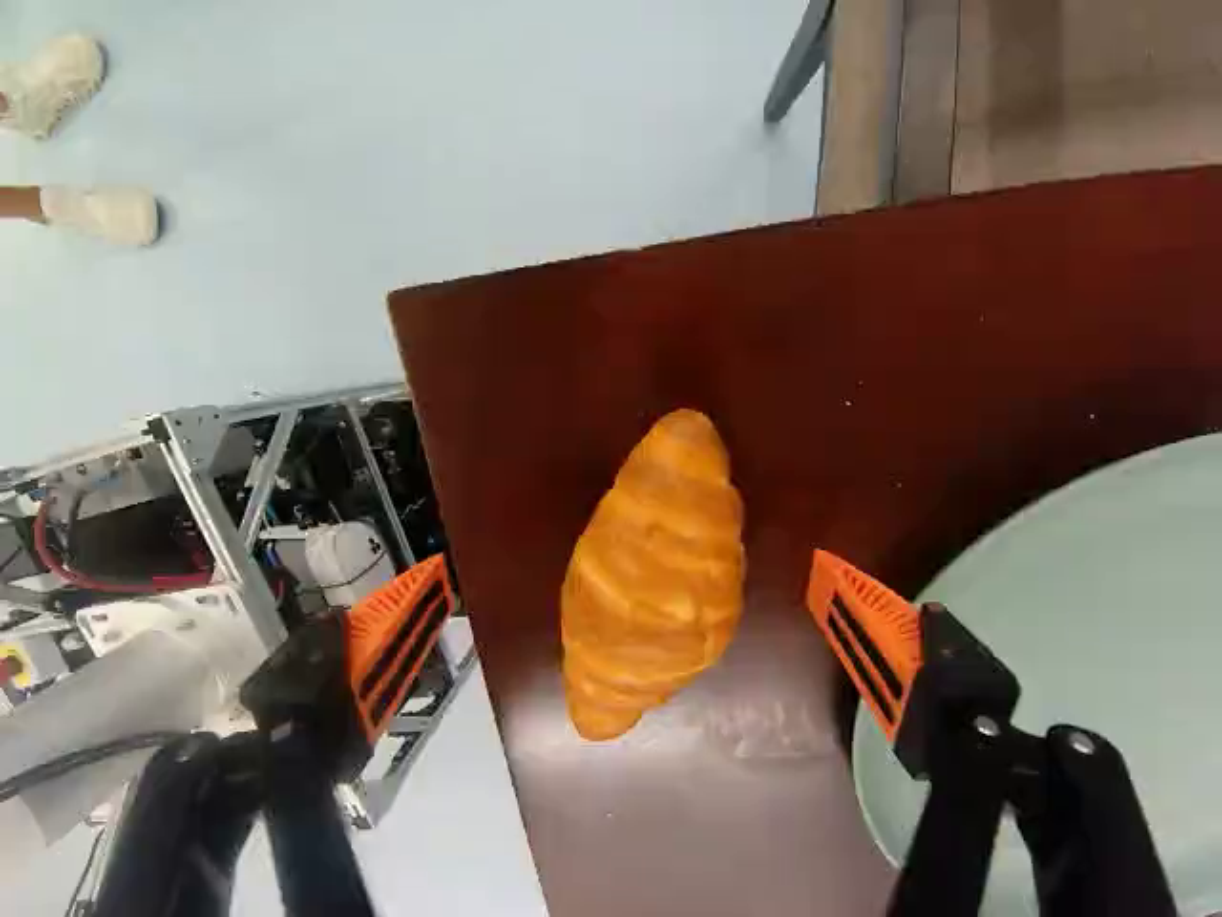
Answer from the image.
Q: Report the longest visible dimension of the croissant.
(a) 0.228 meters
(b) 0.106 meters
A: (b) 0.106 meters
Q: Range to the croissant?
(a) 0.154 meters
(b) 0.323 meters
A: (a) 0.154 meters
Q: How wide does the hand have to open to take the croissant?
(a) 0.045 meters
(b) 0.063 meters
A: (b) 0.063 meters
